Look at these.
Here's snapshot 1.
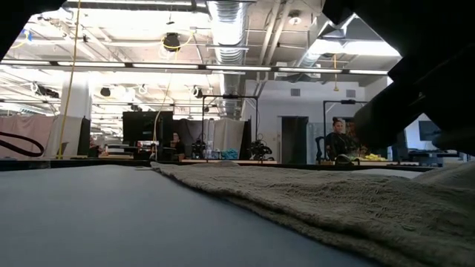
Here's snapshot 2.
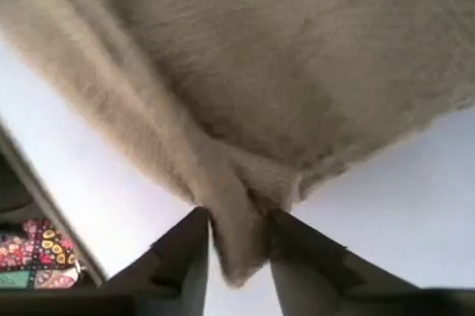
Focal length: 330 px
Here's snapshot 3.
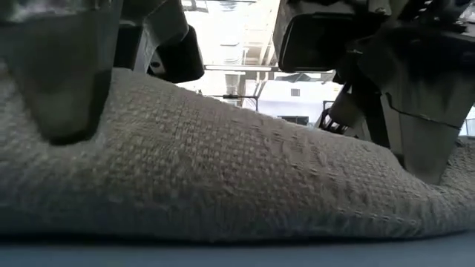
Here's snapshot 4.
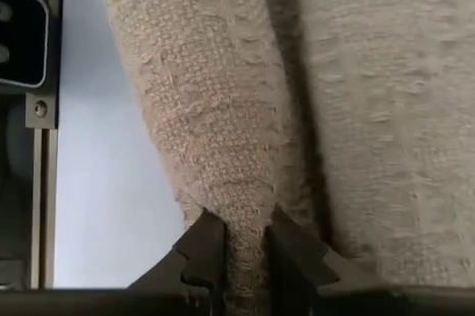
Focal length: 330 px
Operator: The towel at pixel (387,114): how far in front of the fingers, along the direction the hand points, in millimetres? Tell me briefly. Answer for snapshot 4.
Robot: 10 millimeters from the fingertips.
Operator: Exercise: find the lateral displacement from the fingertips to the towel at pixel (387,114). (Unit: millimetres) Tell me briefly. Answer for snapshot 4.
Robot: 49 millimeters right or so.
